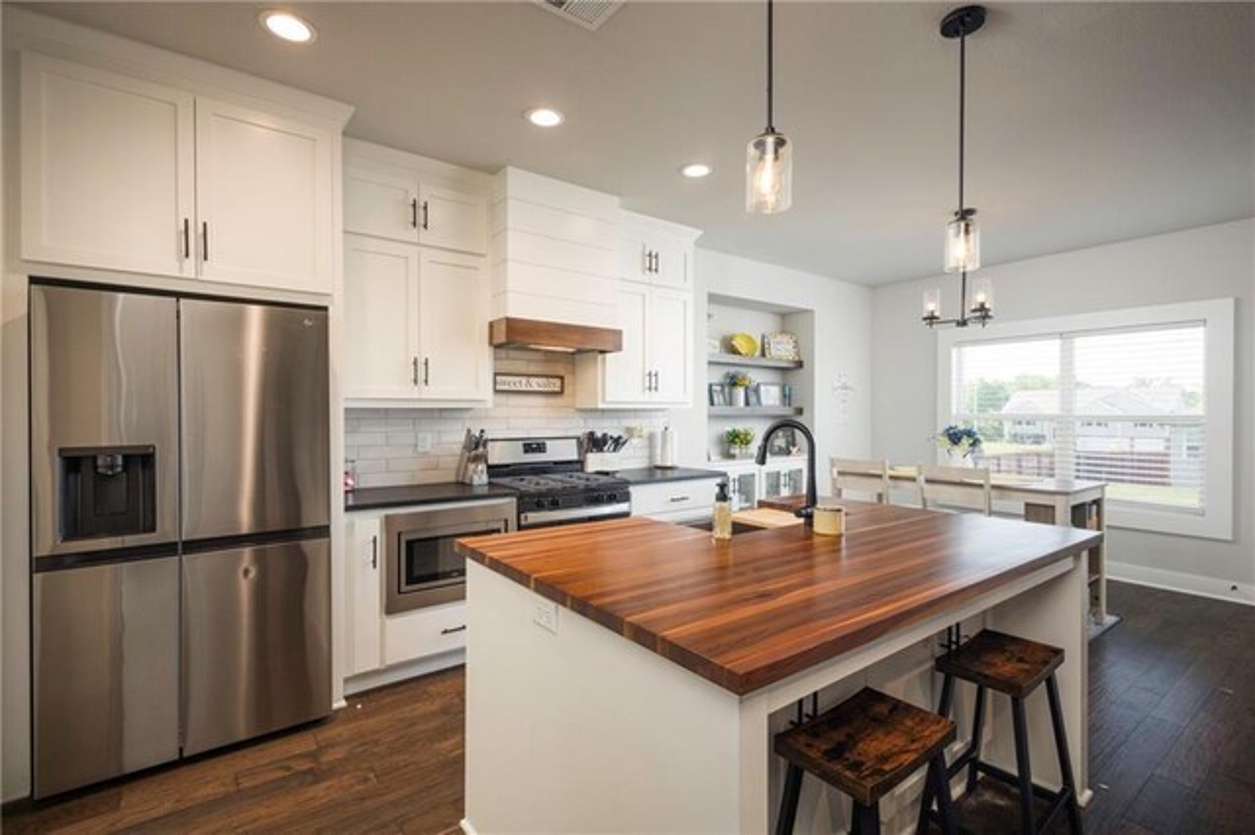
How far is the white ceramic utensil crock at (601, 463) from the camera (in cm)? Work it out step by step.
Endpoints: (584, 462), (622, 462)
Real size ≈ 26.4 cm
Size in the image = 622 − 584 = 38 px
Focal length ≈ 600 px
Depth = focal length × real size ÷ size in the image = 600 × 26.4 ÷ 38 = 416.8 cm
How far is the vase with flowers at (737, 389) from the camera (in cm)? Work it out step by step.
Endpoints: (739, 371), (739, 408)
Real size ≈ 32.9 cm
Size in the image = 408 − 371 = 37 px
Depth = focal length × real size ÷ size in the image = 600 × 32.9 ÷ 37 = 533.5 cm
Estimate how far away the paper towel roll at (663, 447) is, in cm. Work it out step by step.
Endpoints: (666, 424), (664, 466)
Real size ≈ 31.4 cm
Size in the image = √((666 − 664)² + (466 − 424)²) = 42 px
Depth = focal length × real size ÷ size in the image = 600 × 31.4 ÷ 42 = 448.6 cm
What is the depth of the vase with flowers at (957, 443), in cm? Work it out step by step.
Endpoints: (937, 443), (983, 443)
Real size ≈ 33.6 cm
Size in the image = 983 − 937 = 46 px
Depth = focal length × real size ÷ size in the image = 600 × 33.6 ÷ 46 = 438.3 cm
